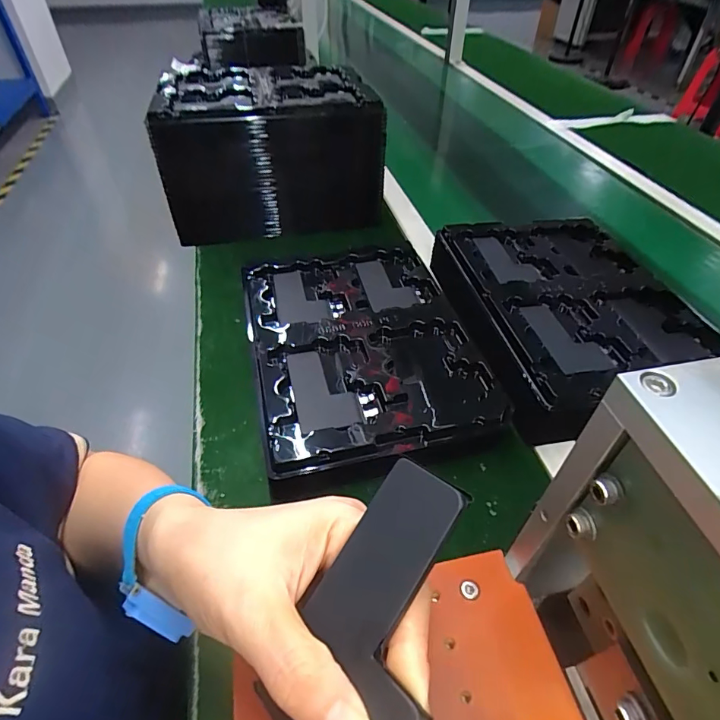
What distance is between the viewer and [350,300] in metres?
0.49

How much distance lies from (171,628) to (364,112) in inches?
23.14

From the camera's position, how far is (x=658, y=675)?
0.14 m

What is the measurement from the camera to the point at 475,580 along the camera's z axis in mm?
221

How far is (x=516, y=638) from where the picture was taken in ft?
0.67

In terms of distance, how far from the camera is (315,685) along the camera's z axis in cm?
13.1

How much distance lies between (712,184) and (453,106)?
1.763ft

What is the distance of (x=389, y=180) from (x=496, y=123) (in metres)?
0.40

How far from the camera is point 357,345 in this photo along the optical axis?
445mm

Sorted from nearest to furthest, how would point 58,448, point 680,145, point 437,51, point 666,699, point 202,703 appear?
point 666,699 → point 202,703 → point 58,448 → point 680,145 → point 437,51

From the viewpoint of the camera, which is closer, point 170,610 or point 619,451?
point 619,451

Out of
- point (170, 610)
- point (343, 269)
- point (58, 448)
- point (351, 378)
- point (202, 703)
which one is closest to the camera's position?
point (170, 610)

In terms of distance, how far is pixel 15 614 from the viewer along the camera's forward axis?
0.17m

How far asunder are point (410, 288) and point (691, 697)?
16.73 inches

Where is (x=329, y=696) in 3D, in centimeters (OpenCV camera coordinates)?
(-0.9, 9.8, 13.1)

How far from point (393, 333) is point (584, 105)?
1052 mm

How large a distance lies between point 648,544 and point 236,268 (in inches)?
20.85

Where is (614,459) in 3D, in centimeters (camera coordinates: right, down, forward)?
(8.4, 3.3, 14.8)

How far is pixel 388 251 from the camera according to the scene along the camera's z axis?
0.56 meters

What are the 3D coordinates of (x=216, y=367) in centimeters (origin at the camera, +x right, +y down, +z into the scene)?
(-15.2, 0.8, 47.8)

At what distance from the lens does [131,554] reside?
0.760ft

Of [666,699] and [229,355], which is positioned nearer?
[666,699]

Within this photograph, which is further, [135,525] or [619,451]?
[135,525]
